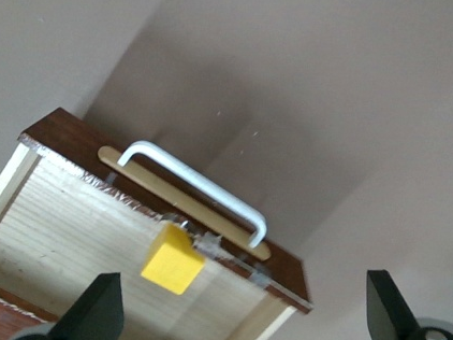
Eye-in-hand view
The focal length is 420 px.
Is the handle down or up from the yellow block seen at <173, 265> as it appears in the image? Up
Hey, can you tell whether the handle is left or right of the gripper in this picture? Left
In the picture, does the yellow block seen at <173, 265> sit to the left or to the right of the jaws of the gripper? Left
